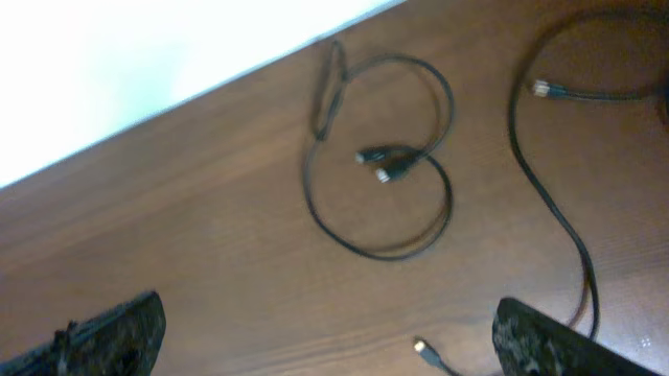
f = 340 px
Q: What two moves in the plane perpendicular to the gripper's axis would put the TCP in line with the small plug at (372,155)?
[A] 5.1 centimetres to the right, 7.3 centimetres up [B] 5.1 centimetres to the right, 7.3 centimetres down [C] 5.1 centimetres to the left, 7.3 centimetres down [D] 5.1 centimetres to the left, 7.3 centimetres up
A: B
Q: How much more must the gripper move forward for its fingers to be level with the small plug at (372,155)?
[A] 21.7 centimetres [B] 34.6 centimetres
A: B
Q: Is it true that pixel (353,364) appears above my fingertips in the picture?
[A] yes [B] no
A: B
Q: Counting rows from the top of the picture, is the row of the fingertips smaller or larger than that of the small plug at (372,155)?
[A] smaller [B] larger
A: B
